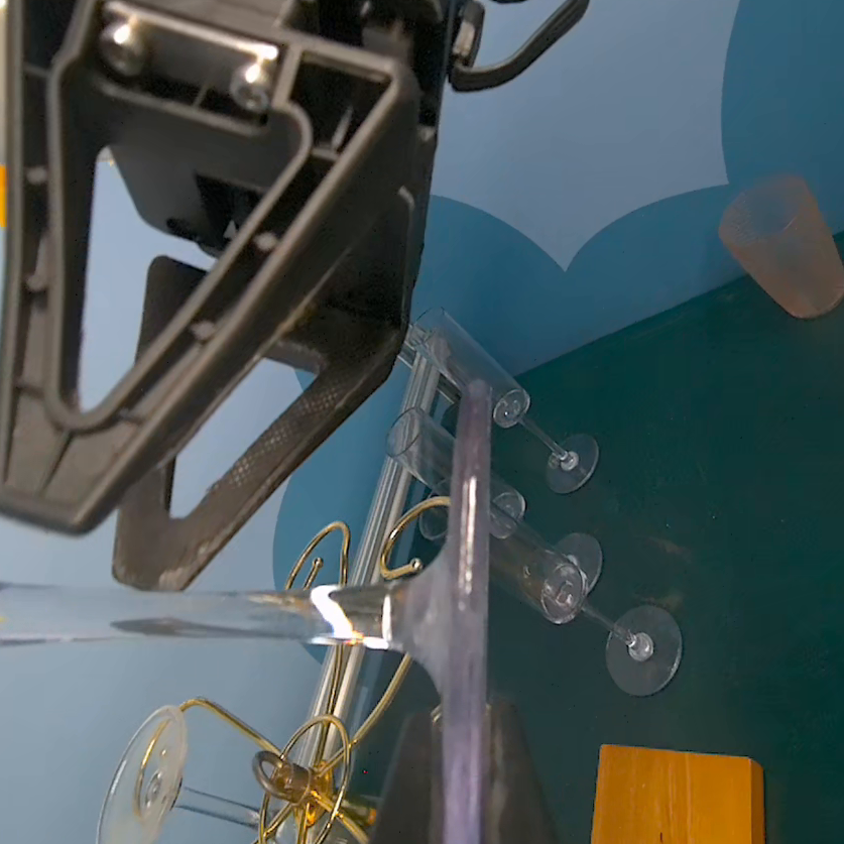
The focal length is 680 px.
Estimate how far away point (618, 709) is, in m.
0.55
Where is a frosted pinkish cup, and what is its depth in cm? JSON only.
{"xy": [782, 250], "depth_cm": 59.7}
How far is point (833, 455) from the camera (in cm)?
54.9
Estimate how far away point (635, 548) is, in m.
0.63
